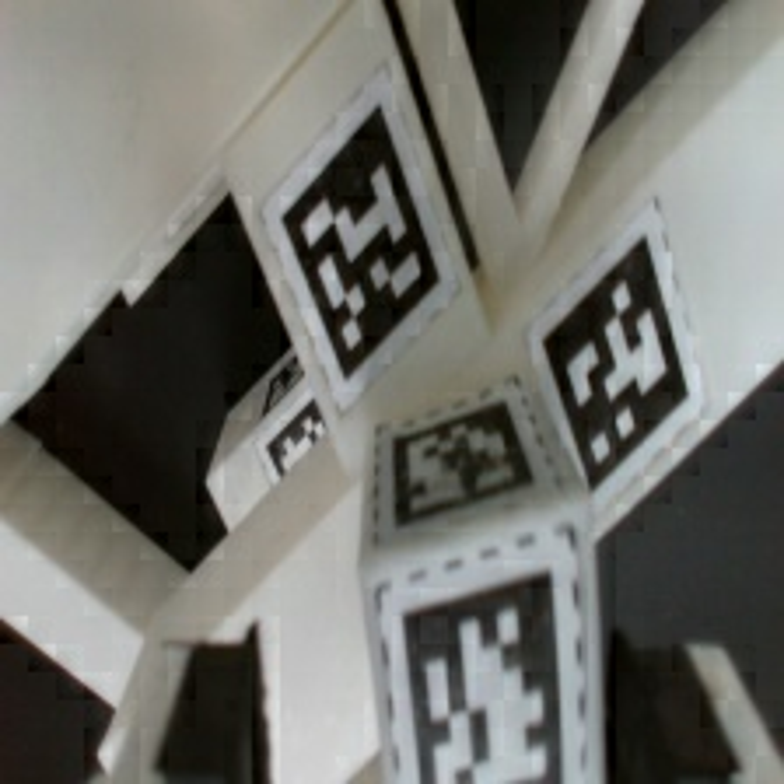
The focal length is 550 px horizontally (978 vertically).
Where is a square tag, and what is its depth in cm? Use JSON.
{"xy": [355, 232], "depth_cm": 9.8}
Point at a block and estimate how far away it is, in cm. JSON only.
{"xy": [477, 568], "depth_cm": 7.6}
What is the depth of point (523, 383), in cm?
10.0
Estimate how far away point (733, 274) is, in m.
0.101
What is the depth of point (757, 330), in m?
0.103
